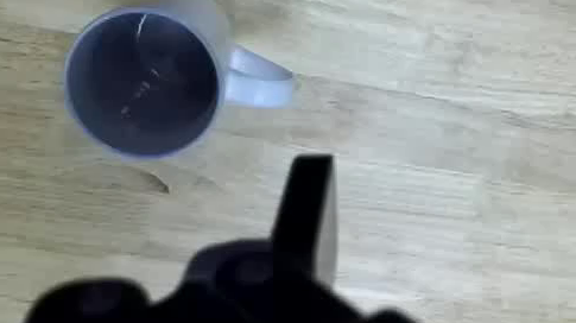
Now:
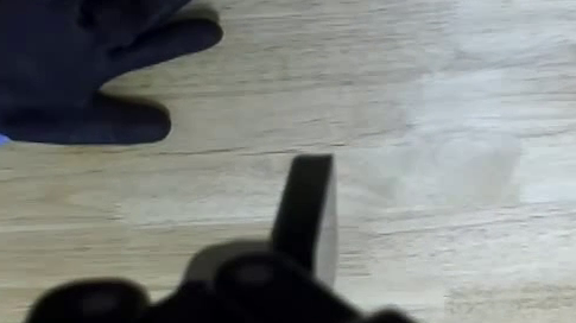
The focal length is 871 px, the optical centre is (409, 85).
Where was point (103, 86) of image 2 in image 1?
out of view
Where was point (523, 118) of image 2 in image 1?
hidden
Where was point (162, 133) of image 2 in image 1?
out of view
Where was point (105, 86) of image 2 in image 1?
out of view
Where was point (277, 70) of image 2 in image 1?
out of view
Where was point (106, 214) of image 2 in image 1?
out of view
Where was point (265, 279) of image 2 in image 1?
on the gripper
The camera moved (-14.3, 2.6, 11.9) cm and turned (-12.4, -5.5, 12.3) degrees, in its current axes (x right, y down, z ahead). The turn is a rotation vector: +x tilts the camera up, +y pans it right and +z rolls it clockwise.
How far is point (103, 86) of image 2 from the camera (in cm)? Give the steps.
Match in image 1: out of view, so can't triangulate
Depth by eye: about 52.3 cm
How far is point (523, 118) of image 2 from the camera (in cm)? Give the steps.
Match in image 1: hidden, so can't triangulate
Depth by eye: about 55.2 cm
